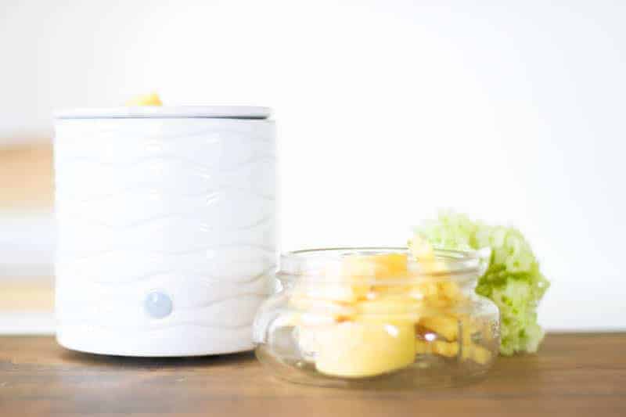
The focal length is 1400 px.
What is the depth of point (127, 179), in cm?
68.6
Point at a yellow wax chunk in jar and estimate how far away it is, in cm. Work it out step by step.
Pixel: (365, 348)
Opposite edges: (316, 354), (415, 343)
Span in pixels = sqrt((415 - 316)^2 + (354 - 343)^2) = 100 px
Actual span ≈ 4.5 cm
Depth = focal length * actual span / span in pixels = 1400 * 4.5 / 100 = 63.0 cm
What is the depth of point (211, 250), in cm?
68.9
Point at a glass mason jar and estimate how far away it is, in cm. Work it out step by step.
Pixel: (378, 318)
Opposite edges: (256, 321), (498, 316)
Span in pixels = sqrt((498 - 256)^2 + (321 - 316)^2) = 242 px
Actual span ≈ 11.2 cm
Depth = focal length * actual span / span in pixels = 1400 * 11.2 / 242 = 64.8 cm
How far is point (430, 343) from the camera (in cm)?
64.7
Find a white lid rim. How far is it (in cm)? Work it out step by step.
Pixel: (167, 112)
Opposite edges: (54, 113), (270, 112)
Span in pixels = sqrt((270 - 54)^2 + (113 - 112)^2) = 216 px
Actual span ≈ 10.6 cm
Depth = focal length * actual span / span in pixels = 1400 * 10.6 / 216 = 68.7 cm
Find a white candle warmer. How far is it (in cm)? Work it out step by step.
Pixel: (164, 228)
Opposite edges: (138, 355), (188, 106)
Span in pixels = sqrt((188 - 138)^2 + (355 - 106)^2) = 254 px
Actual span ≈ 12.5 cm
Depth = focal length * actual span / span in pixels = 1400 * 12.5 / 254 = 68.9 cm
